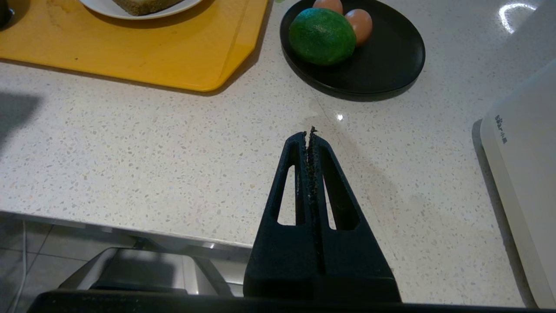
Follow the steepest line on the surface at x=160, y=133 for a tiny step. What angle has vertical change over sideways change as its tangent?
0 degrees
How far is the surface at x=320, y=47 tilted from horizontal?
66 degrees
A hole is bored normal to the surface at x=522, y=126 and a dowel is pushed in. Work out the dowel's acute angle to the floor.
4 degrees
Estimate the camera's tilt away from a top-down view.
27 degrees
